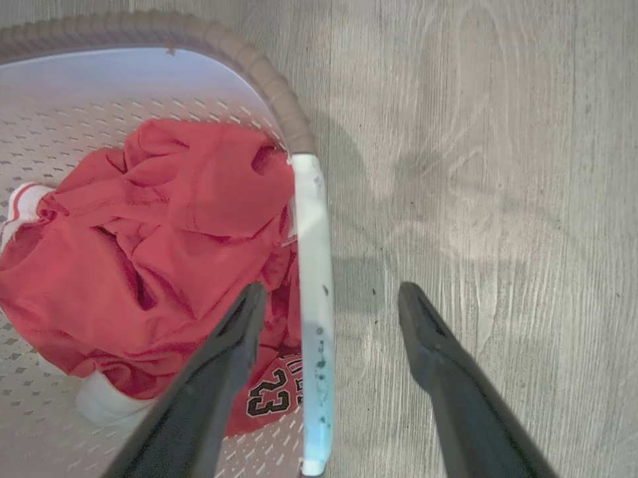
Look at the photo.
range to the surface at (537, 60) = 258 mm
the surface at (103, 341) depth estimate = 225 mm
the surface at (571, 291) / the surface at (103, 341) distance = 359 mm
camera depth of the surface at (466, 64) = 266 mm
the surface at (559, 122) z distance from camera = 257 mm
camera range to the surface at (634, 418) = 248 mm
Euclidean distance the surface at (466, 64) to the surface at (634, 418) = 325 mm
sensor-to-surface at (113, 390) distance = 232 mm
